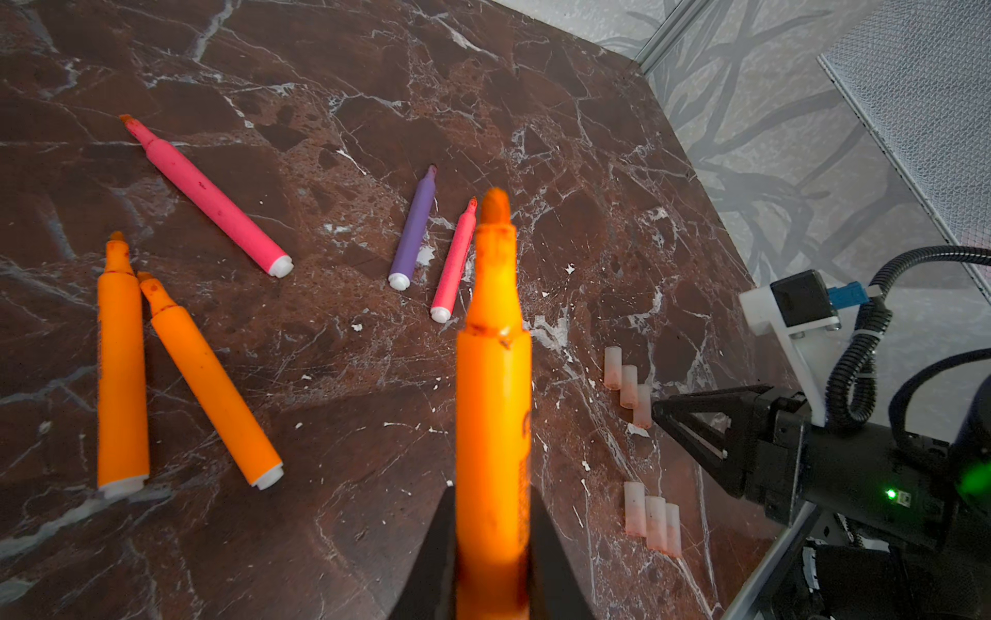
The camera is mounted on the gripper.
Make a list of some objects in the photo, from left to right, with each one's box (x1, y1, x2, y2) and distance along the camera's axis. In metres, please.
pink marker: [120, 115, 293, 278], 0.204 m
translucent plastic marker cap: [268, 255, 294, 278], 0.214 m
purple marker: [388, 164, 437, 291], 0.250 m
pink marker: [431, 197, 477, 323], 0.254 m
translucent plastic marker cap: [603, 346, 622, 390], 0.319 m
translucent plastic marker cap: [619, 365, 638, 409], 0.320 m
translucent plastic marker cap: [624, 482, 647, 537], 0.281 m
translucent plastic marker cap: [645, 496, 667, 552], 0.286 m
translucent plastic marker cap: [665, 503, 682, 557], 0.279 m

